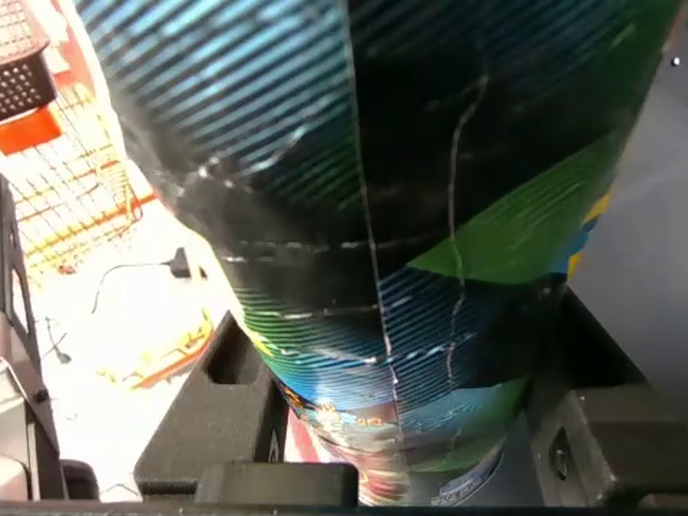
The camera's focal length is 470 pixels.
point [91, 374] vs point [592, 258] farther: point [91, 374]
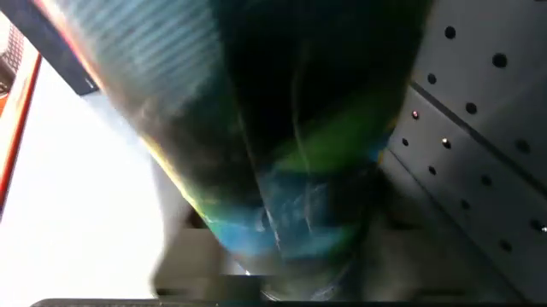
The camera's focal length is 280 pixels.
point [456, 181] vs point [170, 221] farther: point [170, 221]
